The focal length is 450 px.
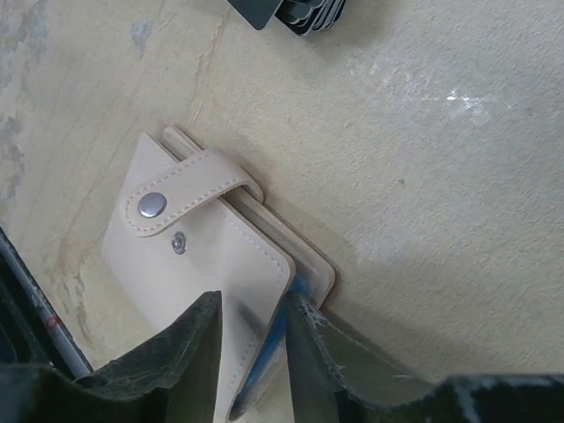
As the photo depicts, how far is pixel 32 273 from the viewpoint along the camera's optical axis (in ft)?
0.970

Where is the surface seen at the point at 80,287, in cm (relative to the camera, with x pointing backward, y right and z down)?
(-25.8, -11.9, 4.5)

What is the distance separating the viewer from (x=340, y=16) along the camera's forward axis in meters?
0.150

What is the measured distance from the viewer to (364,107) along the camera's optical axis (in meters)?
0.146

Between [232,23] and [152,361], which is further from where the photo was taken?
[232,23]

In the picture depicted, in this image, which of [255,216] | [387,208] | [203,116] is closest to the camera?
[387,208]

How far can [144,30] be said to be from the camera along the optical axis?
0.696 ft

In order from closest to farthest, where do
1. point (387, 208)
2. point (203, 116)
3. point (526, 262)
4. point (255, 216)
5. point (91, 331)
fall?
point (526, 262) < point (387, 208) < point (255, 216) < point (203, 116) < point (91, 331)

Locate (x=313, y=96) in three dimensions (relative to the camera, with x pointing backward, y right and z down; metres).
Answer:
(-0.158, 0.011, -0.039)

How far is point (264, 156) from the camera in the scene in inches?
6.75

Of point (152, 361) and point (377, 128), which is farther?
point (377, 128)

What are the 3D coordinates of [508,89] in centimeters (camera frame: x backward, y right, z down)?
(-12.2, 5.9, -3.2)

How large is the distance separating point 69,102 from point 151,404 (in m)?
0.251

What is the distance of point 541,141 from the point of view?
118 millimetres

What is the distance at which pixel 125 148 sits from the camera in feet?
0.738

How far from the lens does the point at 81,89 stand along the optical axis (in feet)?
0.817

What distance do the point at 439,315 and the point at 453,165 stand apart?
0.044 meters

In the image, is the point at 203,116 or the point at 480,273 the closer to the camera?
the point at 480,273

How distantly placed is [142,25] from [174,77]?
1.44 inches

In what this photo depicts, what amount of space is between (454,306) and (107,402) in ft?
0.369

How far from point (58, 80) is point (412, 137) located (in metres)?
0.222

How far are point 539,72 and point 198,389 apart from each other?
112 mm

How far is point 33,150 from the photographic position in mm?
287
